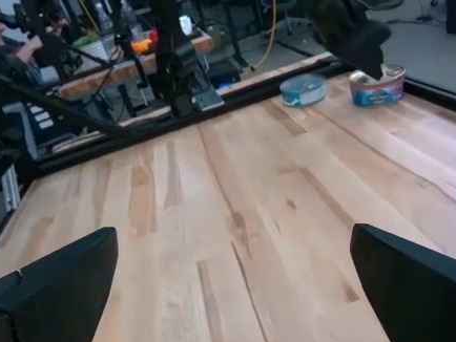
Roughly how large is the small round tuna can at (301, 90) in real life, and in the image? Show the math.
Actual size ≈ 7.9 cm
Endpoints: (282, 95), (325, 84)
Apparent size = √((325 - 282)² + (95 - 84)²) = 44 px
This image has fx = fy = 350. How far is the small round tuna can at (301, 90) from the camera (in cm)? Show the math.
Depth = focal length · actual size / apparent size = 350 · 7.9 / 44 = 62.8 cm
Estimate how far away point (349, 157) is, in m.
0.466
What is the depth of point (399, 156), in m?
0.435
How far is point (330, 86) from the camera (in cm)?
68.9
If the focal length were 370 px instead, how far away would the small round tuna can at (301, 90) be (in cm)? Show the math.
Depth = focal length · actual size / apparent size = 370 · 7.9 / 44 = 66.4 cm
